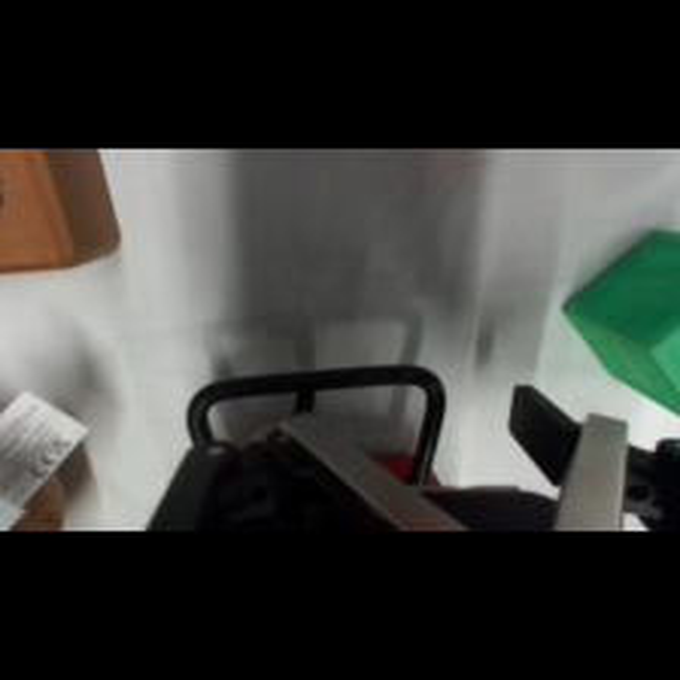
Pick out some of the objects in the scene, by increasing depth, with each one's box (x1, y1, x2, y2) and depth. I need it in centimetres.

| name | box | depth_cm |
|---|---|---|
| brown object with white tag | [0, 149, 121, 273] | 11.9 |
| green block | [565, 231, 680, 413] | 15.6 |

